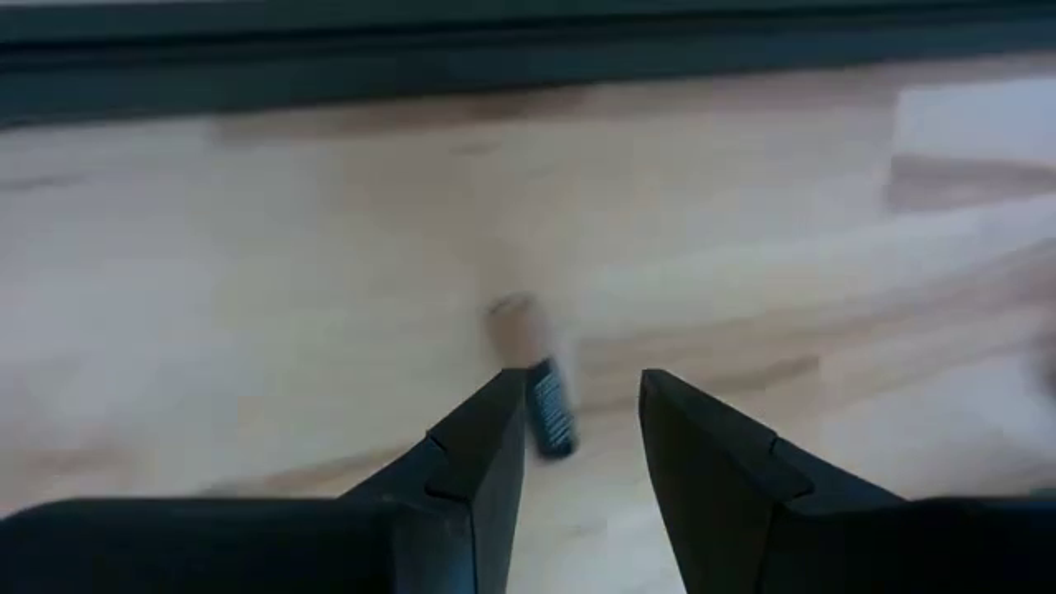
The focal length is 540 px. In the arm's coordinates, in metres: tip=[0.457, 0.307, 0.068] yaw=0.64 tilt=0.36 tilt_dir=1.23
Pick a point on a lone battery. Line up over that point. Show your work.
Lone battery: at (540, 372)
Spot straight below the gripper: (521, 348)
Gap right in the picture ~ 0.006 m
Gap up in the picture ~ -0.007 m
Picture right, in the arm's axes = (cos(yaw), sin(yaw)) = (cos(0.64), sin(0.64)) = (0.802, 0.597)
Picture up, in the arm's axes = (-sin(yaw), cos(yaw)) = (-0.597, 0.802)
Move = gap right * picture right + gap up * picture up = 0.006 * (0.802, 0.597) + (-0.007) * (-0.597, 0.802) = (0.009, -0.002) m
Goal = tip + move = (0.457, 0.307) + (0.009, -0.002) = (0.466, 0.305) m
Length of the move = sqrt(0.009**2 + (-0.002)**2) = 0.009 m
Lined up before moving (within 0.02 m)? 0.009 < 0.02, so yes
